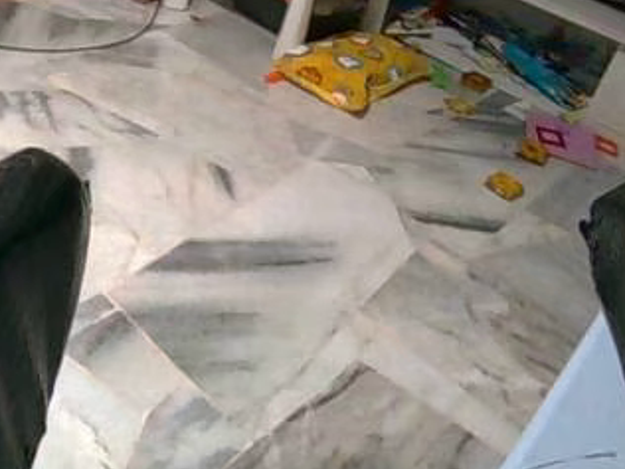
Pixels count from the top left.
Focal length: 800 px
1. How far off is the floor at (271, 299) from whoever took this picture? No need to be exact. Use a full sentence.
The range from the camera to the floor at (271, 299) is 4 feet.
2. How far does the spot at pixel (289, 444) lie from the point of view of this shot? No need to be exact. Use a full sentence.
From the lens, the spot at pixel (289, 444) is about 4 feet away.
3. Looking at this photo, what's the depth of the spot at pixel (311, 289)? No need to be exact. Use a full sentence.
The depth of the spot at pixel (311, 289) is 4 feet.
4. Find the depth of the spot at pixel (329, 246). No need to be exact. Use a full sentence.
In this image, the depth of the spot at pixel (329, 246) is roughly 5 feet.
5. How much farther from the camera is the spot at pixel (351, 103) than the spot at pixel (159, 307)? No need to be exact. Use a full sentence.
The depth gap between the spot at pixel (159, 307) and the farther spot at pixel (351, 103) is 2 feet.
6. Range to the spot at pixel (333, 329)? No need to be exact. Use a full sentence.
The z-distance from the camera to the spot at pixel (333, 329) is 4 feet.
7. What depth would a depth sensor at the camera report for the spot at pixel (442, 311)? No need to be exact. Use a full sentence.
From the lens, the spot at pixel (442, 311) is about 4 feet away.
8. Give an estimate of the distance between the floor at (271, 299) and the spot at pixel (289, 444). No need to be exact. Use a full sentence.
From the floor at (271, 299) to the spot at pixel (289, 444) it is 1 foot.
